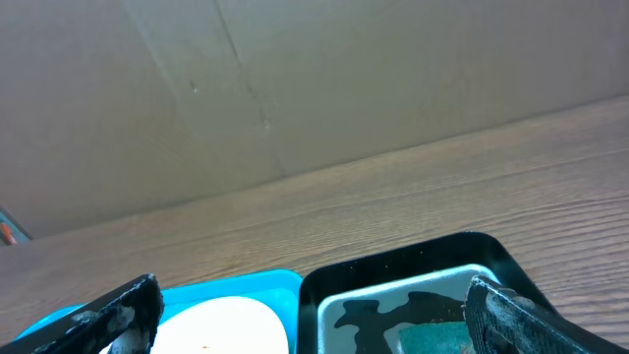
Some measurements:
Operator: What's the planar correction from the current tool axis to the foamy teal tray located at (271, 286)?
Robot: 49 mm left and 206 mm down
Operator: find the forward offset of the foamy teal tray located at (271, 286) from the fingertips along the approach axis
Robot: 218 mm
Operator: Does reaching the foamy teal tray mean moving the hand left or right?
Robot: left
